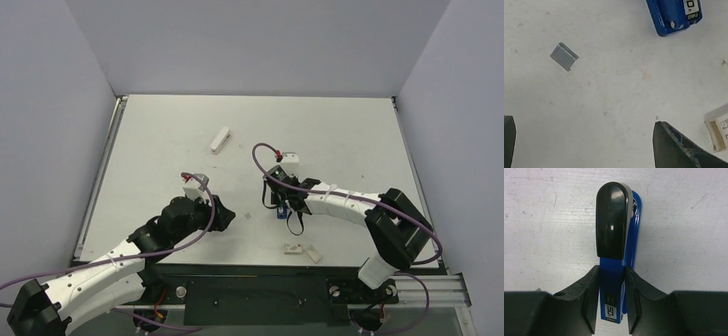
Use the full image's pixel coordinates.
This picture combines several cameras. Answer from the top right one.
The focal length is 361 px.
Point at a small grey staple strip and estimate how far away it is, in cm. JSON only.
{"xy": [564, 56], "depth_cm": 27.3}
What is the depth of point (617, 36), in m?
0.30
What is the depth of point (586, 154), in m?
0.27
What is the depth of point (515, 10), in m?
0.26
